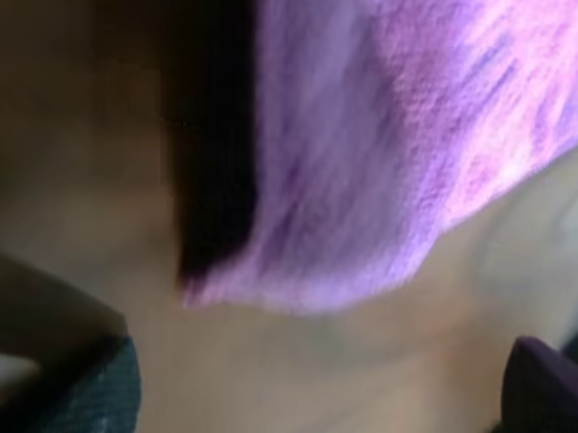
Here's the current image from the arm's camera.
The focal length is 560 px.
the purple cloth located at column 492, row 9 from gripper fingertips: 85 mm.
